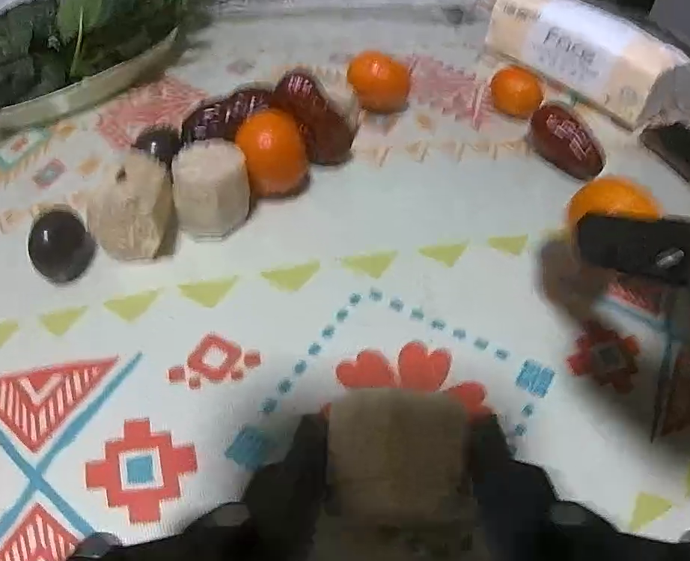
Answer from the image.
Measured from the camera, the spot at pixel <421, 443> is 10.7 cm away.
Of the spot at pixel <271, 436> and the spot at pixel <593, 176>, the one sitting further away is the spot at pixel <593, 176>.
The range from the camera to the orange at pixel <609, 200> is 13.4 cm.
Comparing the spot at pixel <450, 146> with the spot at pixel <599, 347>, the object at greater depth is the spot at pixel <450, 146>.
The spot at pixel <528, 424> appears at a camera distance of 13.5 cm.
